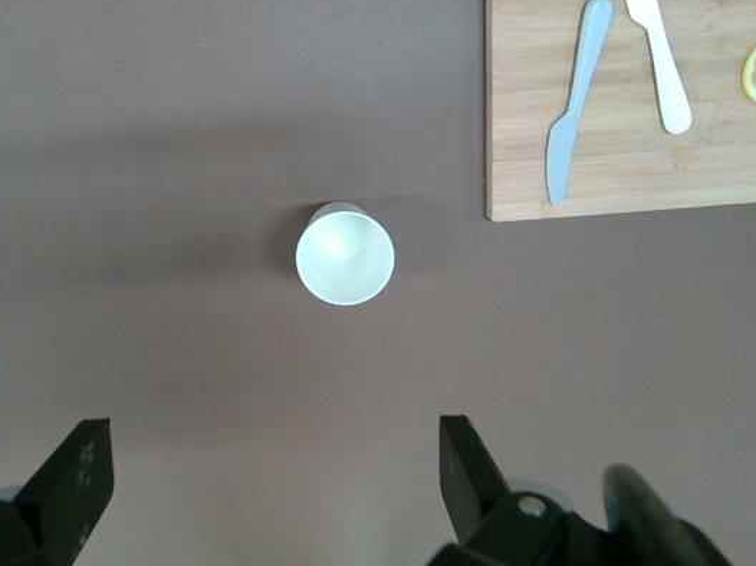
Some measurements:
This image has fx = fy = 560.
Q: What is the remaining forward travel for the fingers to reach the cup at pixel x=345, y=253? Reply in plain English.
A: The approach-axis offset between the TCP and the cup at pixel x=345, y=253 is 0.348m.
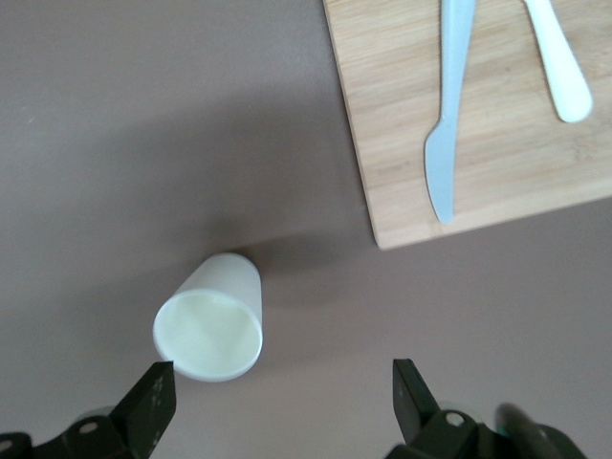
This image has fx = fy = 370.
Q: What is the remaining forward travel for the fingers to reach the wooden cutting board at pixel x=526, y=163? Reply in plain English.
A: The approach-axis offset between the TCP and the wooden cutting board at pixel x=526, y=163 is 0.132m.
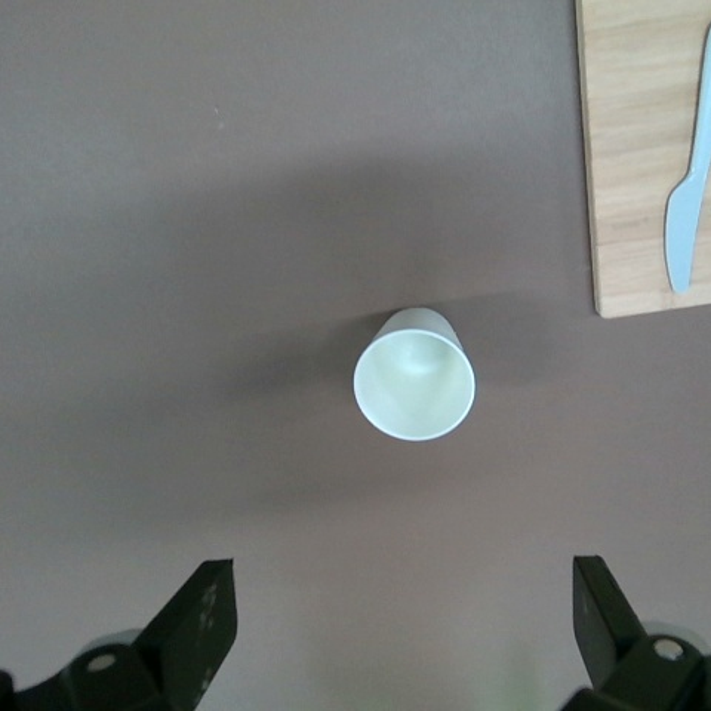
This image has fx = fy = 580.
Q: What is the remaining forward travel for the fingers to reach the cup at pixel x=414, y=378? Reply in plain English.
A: The approach-axis offset between the TCP and the cup at pixel x=414, y=378 is 0.273m.
